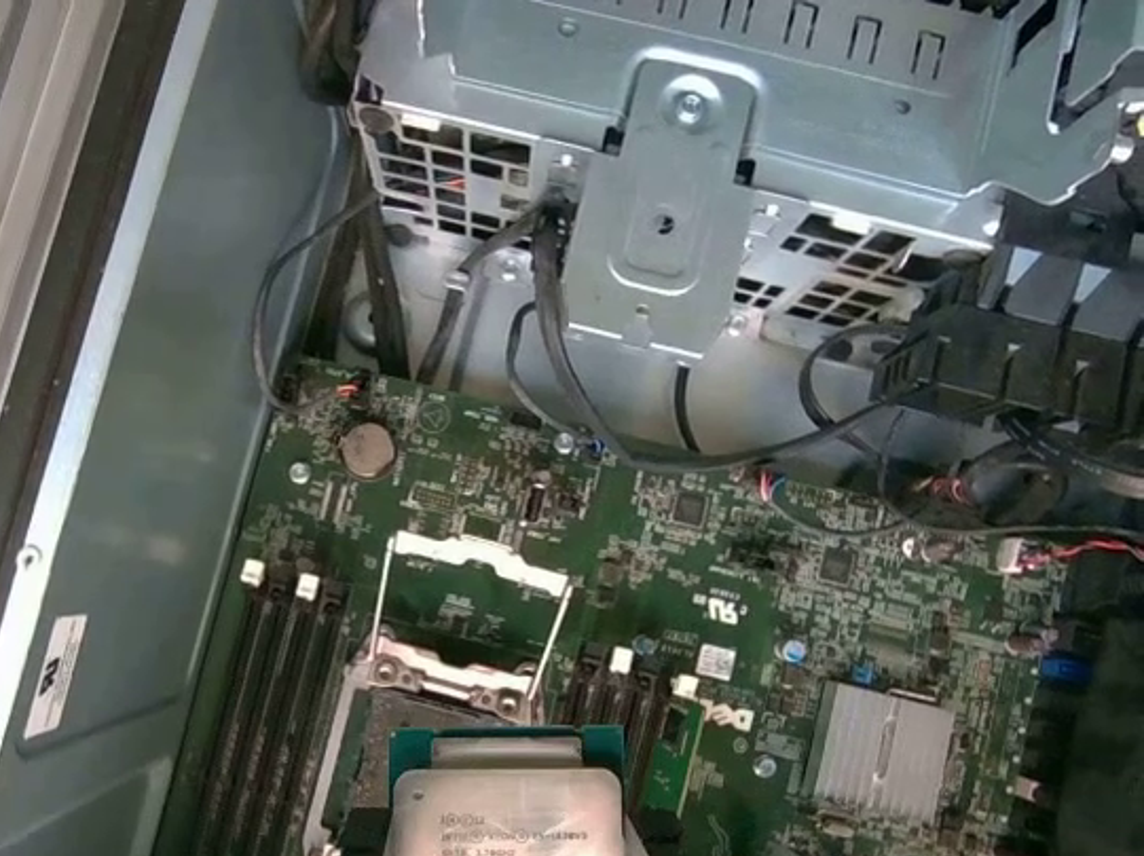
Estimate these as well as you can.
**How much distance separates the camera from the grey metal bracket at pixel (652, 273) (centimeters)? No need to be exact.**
24 cm

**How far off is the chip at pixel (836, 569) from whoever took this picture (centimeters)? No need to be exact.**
31 cm

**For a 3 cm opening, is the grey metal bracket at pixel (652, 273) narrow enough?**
no

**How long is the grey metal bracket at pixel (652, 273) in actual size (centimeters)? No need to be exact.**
8 cm

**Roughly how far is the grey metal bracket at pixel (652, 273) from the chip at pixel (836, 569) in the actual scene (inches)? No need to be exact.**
6 in

